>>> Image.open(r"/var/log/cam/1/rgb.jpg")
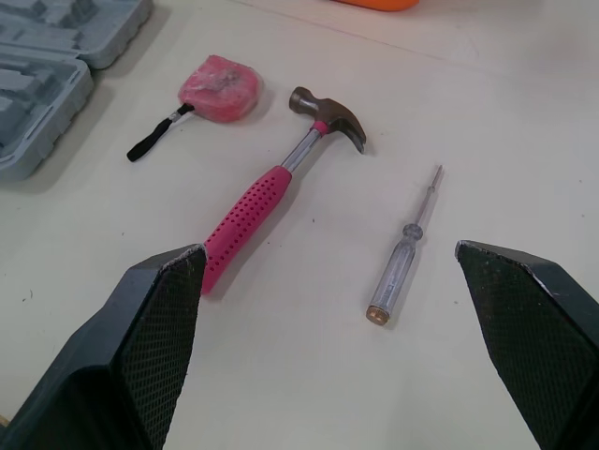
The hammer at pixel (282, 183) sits 25 centimeters from the camera.
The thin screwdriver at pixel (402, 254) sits 23 centimeters from the camera.
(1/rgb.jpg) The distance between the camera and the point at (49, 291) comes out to 22 centimeters.
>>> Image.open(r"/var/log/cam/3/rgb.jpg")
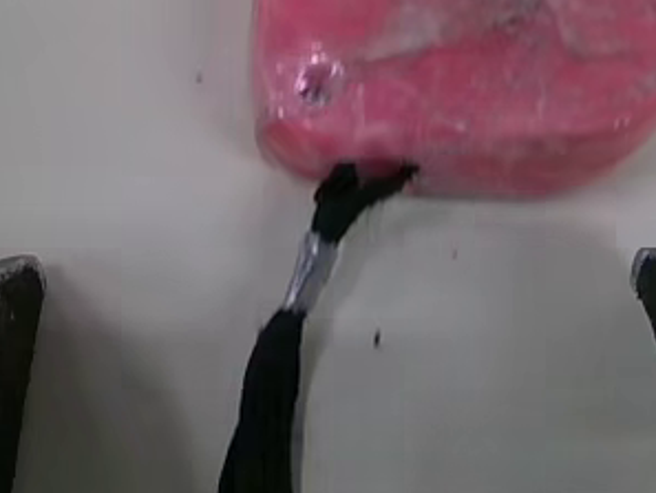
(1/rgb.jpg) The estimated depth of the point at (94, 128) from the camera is 28 centimeters.
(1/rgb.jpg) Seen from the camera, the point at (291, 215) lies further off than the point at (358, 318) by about 4 centimeters.
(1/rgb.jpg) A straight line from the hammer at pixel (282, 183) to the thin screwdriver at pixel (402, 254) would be 9 centimeters long.
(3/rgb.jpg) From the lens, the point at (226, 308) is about 10 centimeters away.
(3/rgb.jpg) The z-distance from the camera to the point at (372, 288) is 10 centimeters.
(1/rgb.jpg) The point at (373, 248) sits 24 centimeters from the camera.
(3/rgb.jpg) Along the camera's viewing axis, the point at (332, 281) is 10 centimeters out.
